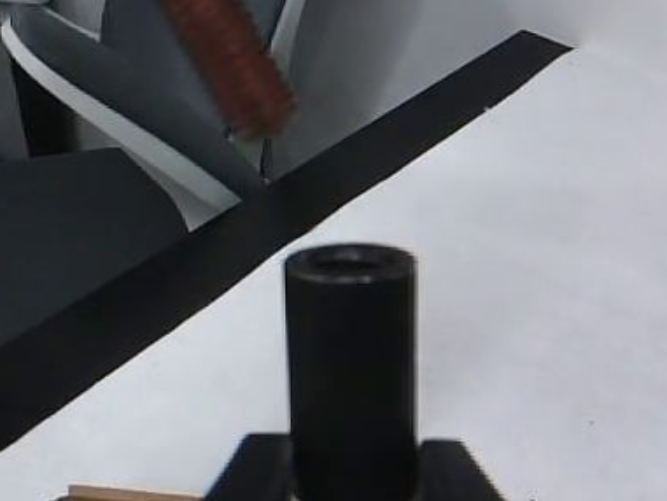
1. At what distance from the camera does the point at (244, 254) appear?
0.542 metres
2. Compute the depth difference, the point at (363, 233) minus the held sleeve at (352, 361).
0.452 metres
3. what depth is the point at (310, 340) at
0.112 metres
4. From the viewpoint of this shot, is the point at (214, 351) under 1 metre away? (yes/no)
Yes
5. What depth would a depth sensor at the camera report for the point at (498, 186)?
0.611 metres
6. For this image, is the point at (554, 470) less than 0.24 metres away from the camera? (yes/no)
No
